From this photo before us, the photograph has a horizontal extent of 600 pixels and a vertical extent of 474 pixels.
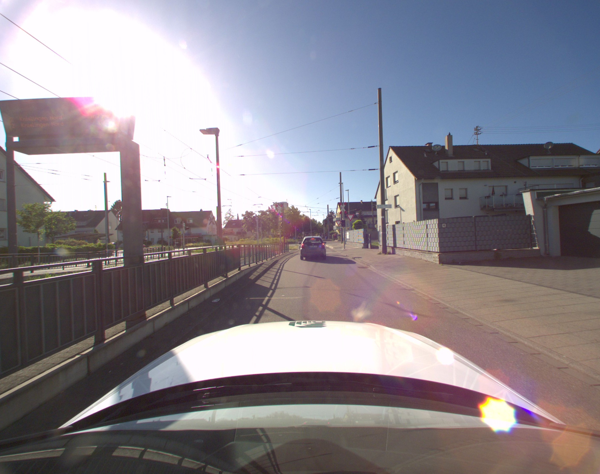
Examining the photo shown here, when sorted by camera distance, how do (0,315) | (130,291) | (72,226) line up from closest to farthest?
1. (0,315)
2. (130,291)
3. (72,226)

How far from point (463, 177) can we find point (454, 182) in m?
0.81

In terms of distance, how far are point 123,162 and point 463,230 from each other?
37.5 ft

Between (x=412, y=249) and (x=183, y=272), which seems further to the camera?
(x=412, y=249)

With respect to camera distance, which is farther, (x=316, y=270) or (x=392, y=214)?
(x=392, y=214)

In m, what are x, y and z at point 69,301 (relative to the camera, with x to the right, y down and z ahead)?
(-2.48, 0.69, 2.37)

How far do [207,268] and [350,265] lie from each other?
7.62 metres

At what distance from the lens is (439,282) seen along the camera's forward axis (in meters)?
6.64

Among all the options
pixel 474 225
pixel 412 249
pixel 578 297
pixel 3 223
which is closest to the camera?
pixel 578 297

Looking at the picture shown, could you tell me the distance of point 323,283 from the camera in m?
7.29

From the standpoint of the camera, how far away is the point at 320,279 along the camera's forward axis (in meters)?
7.83

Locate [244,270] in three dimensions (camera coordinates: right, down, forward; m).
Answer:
(-2.24, 1.30, 8.41)

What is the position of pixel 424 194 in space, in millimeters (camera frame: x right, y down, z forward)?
(11800, -3944, 21989)

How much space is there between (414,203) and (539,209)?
12.7 m

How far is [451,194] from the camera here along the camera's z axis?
22262mm

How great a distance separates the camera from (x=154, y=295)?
371cm

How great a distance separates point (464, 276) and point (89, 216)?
93.2 meters

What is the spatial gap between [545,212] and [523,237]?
1.32 meters

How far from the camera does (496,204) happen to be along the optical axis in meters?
22.5

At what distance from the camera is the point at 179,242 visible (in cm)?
5917

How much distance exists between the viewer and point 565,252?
931 centimetres

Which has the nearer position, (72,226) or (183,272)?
(183,272)

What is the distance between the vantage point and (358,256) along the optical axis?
14910mm
